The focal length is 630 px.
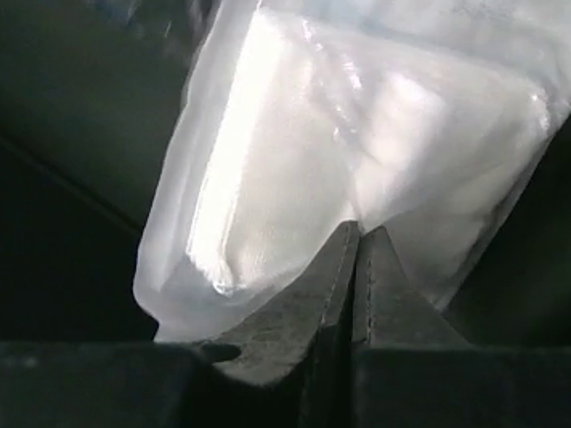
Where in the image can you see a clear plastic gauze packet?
(372, 82)

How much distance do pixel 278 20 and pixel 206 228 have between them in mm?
50

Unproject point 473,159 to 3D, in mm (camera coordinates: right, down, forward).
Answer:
(43, -12, 139)

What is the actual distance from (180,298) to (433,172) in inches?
2.60

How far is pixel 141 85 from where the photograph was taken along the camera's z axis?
8.20 inches

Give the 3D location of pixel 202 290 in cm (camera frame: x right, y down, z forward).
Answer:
(-1.8, 1.7, 15.2)

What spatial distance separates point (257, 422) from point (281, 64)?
0.346ft

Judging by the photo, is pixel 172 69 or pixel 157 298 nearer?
pixel 157 298

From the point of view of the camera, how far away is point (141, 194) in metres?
0.216

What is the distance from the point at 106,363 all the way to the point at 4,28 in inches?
8.23

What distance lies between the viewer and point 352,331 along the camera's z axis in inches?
3.52

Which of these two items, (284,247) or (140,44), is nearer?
(284,247)

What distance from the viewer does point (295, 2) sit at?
14.4 cm

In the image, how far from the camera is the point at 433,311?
90 mm

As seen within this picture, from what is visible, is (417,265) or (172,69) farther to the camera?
(172,69)

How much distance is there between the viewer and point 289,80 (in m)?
0.142

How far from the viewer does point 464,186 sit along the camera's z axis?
14.2 centimetres

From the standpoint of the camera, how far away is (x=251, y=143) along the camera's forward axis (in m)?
0.146
